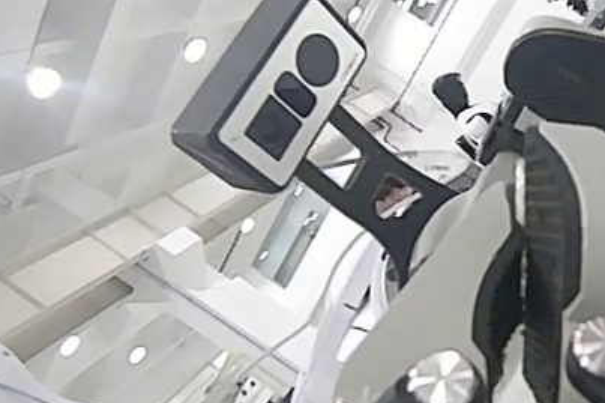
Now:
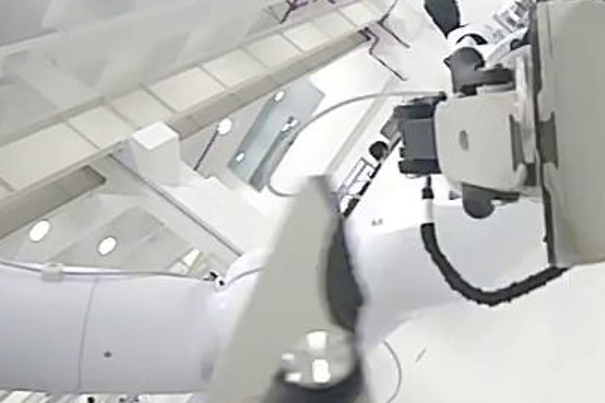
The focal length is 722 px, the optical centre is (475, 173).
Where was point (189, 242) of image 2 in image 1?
[218, 345]
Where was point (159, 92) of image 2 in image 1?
[182, 198]
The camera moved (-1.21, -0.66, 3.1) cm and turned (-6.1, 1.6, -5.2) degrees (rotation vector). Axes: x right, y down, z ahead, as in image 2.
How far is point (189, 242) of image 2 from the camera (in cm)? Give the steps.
In image 1: (218, 345)
Lens distortion: small
Without the rotation = (218, 345) rotated by (6.1, -1.6, 5.2) degrees = (189, 242)
Disparity in x = 189 - 189 = 0 px, too small to triangulate
Estimated depth ~ 546.1 cm
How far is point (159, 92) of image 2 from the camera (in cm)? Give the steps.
In image 1: (182, 198)
Lens distortion: small
Without the rotation = (182, 198) rotated by (6.1, -1.6, 5.2) degrees = (159, 93)
Disparity in y = 93 - 92 = 1 px, too small to triangulate
Estimated depth ~ 553.9 cm
